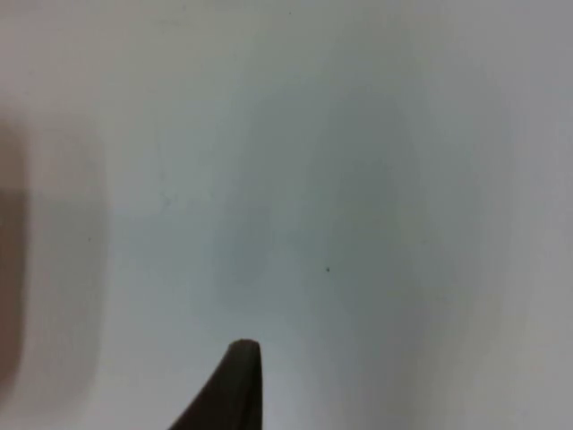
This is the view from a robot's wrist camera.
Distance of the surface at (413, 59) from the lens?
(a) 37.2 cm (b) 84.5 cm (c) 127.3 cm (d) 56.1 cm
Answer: a
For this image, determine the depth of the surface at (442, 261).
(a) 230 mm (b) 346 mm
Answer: b
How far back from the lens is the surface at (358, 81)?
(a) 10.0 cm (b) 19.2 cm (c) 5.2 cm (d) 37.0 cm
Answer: d
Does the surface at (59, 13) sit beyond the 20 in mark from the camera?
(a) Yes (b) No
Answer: b
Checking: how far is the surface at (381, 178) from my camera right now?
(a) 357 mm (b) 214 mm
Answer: a
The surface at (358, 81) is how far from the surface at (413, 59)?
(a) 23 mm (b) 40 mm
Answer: b
